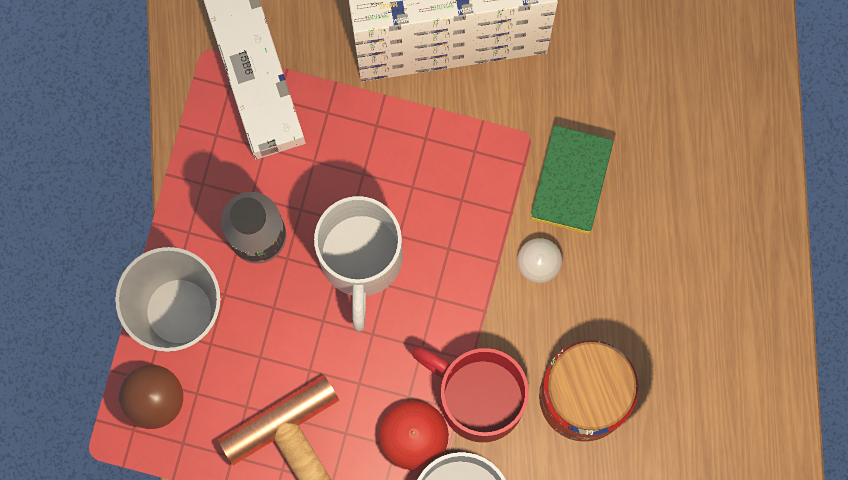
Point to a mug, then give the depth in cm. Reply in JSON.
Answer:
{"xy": [479, 392], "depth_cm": 238.1}

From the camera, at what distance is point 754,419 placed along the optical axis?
2381mm

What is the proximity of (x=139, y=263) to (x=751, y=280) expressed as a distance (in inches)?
21.46

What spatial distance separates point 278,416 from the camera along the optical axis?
2356mm

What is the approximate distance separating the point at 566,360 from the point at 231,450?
315mm

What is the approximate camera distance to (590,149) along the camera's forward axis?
2.388m

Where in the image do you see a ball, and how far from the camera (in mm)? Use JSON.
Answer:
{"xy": [539, 260], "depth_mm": 2360}

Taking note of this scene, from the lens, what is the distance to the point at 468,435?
91.17 inches

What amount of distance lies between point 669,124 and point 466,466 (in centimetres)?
35.8

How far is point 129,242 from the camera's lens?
329.1 cm

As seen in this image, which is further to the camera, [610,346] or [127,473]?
[127,473]

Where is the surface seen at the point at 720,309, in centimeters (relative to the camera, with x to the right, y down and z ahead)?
(26.4, 6.2, 239.4)

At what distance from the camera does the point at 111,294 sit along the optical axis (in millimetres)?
3283

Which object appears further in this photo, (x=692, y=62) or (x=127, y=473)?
(x=127, y=473)

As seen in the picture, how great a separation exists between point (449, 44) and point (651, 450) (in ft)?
1.321

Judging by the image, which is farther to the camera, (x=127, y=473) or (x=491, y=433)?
(x=127, y=473)

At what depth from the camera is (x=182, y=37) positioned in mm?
2428

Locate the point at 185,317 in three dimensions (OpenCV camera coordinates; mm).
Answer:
(-212, 69, 2390)

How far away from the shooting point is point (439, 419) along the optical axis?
2.338m
